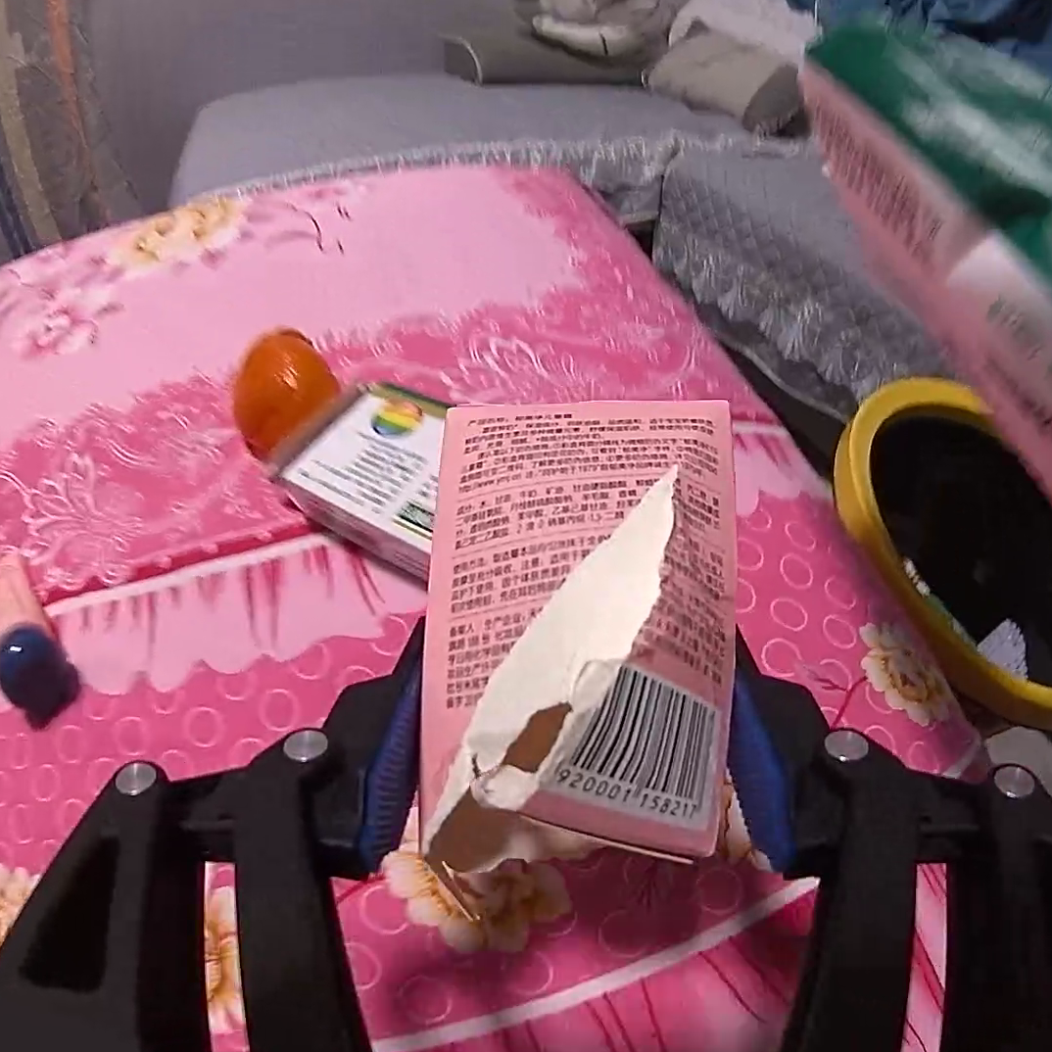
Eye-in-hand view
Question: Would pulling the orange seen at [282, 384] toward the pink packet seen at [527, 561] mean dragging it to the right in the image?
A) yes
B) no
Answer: A

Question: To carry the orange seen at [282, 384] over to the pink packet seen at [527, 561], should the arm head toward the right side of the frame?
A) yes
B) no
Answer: A

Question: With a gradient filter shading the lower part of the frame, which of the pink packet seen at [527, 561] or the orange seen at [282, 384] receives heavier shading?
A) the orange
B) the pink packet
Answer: B

